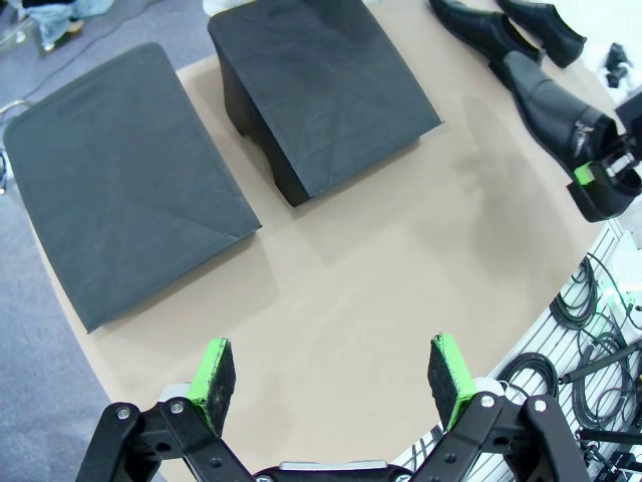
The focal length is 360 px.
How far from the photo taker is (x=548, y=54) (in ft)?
2.101

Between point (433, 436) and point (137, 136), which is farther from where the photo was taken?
point (433, 436)

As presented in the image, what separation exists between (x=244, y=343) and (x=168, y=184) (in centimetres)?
19.1

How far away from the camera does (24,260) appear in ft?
3.675

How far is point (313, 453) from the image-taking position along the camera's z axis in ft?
1.209

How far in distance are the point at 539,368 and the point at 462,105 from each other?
507 millimetres

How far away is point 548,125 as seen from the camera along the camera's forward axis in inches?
15.47

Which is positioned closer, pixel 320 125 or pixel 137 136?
pixel 137 136

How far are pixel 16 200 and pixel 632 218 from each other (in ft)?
7.455

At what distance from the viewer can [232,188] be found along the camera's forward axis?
0.357 metres

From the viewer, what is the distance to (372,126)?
16.21 inches

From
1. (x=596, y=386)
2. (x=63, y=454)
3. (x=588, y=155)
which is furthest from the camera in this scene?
(x=63, y=454)

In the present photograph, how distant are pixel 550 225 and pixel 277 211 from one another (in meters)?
0.433

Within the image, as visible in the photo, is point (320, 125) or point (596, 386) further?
point (596, 386)

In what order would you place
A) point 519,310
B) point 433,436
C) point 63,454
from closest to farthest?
point 519,310
point 433,436
point 63,454

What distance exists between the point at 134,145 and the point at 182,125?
2.11 inches

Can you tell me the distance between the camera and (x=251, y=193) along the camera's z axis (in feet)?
1.431

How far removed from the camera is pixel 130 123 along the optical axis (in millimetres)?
326

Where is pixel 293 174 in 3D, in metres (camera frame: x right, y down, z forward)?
(-0.029, -0.077, 0.386)

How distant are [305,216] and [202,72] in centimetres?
26.8

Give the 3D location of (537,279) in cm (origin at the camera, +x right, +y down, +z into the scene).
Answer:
(32.7, 5.2, 47.7)

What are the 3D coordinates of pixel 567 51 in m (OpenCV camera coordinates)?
(0.554, -0.433, 0.592)

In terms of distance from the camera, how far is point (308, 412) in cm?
38.1
